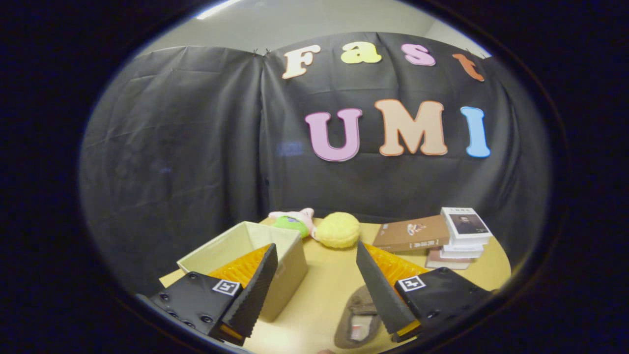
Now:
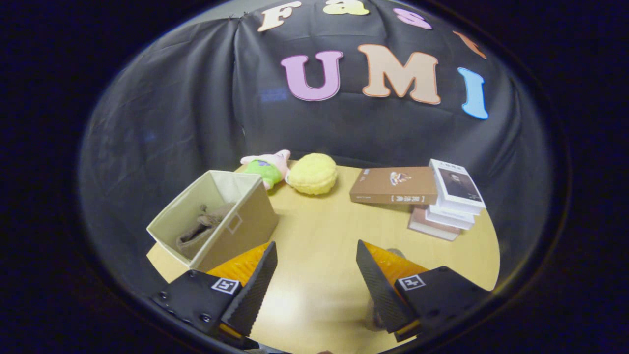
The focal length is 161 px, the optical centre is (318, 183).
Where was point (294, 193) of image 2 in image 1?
[320, 247]
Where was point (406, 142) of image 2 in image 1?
[419, 196]
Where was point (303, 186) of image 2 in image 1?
[331, 240]
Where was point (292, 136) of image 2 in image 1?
[315, 196]
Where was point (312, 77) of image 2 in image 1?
[334, 137]
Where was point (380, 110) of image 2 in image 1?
[395, 167]
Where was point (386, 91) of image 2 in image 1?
[400, 149]
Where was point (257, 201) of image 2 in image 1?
[295, 253]
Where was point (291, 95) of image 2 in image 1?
[314, 155]
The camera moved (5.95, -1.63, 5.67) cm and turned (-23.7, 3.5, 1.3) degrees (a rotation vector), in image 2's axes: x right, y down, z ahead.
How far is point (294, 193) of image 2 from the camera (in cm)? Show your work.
In image 1: (320, 247)
Lens distortion: too large to triangulate
Estimated depth: about 54.5 cm
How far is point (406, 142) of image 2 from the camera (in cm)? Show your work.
In image 1: (419, 196)
Lens distortion: too large to triangulate
Estimated depth: about 64.7 cm
